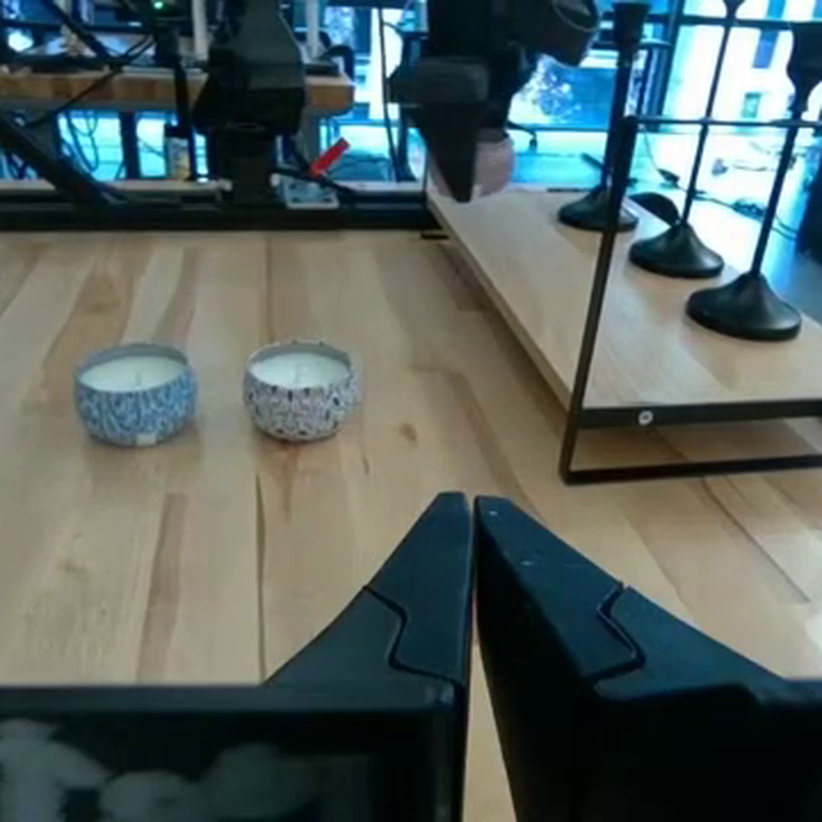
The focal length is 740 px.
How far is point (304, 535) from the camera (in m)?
0.338
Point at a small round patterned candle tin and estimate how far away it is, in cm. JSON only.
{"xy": [300, 380], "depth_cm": 40.7}
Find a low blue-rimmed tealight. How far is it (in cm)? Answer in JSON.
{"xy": [133, 377], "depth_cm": 40.0}
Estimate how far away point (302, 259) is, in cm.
66.2
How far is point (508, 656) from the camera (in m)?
0.085
